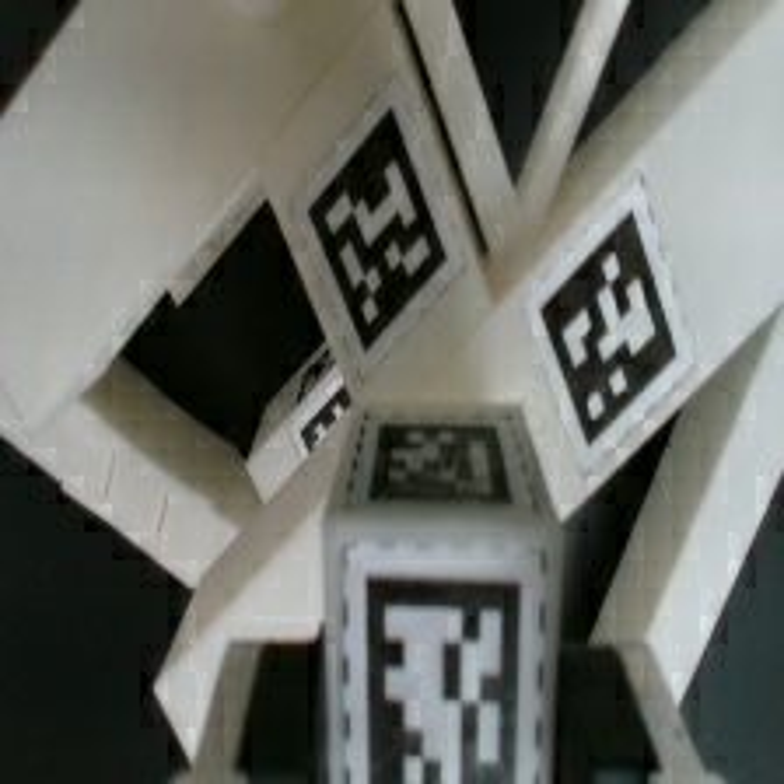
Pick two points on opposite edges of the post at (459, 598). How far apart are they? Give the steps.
Real size ≈ 3.0 cm
Edges: (327, 598), (558, 598)
Apparent size = 558 − 327 = 231 px
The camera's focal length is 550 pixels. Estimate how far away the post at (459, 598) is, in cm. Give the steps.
Depth = focal length × real size ÷ apparent size = 550 × 3.0 ÷ 231 = 7.1 cm
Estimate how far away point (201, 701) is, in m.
0.13
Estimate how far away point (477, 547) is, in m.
0.07
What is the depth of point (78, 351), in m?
0.11
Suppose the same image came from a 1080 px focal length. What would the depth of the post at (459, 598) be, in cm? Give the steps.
Depth = focal length × real size ÷ apparent size = 1080 × 3.0 ÷ 231 = 14.0 cm
